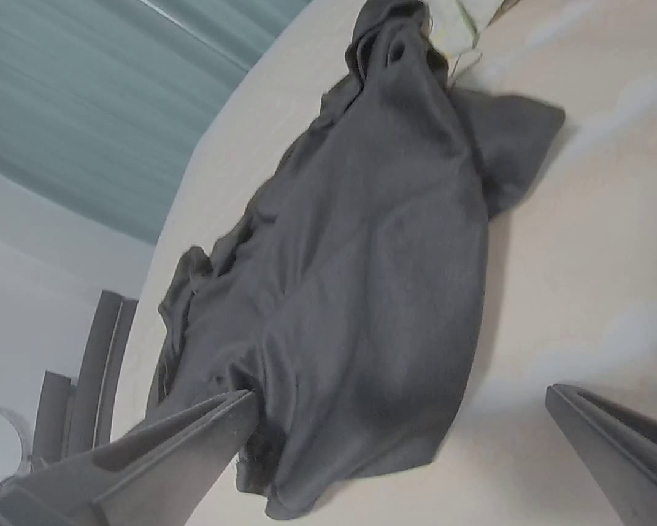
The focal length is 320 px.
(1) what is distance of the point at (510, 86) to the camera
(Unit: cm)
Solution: Approx. 13.3 cm
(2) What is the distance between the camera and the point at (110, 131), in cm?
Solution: Approx. 164.2 cm
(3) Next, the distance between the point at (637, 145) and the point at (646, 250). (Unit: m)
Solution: Approx. 0.043 m
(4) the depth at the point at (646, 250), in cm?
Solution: Approx. 7.0 cm
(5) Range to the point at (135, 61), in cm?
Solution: Approx. 132.2 cm
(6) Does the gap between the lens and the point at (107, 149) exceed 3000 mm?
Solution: No
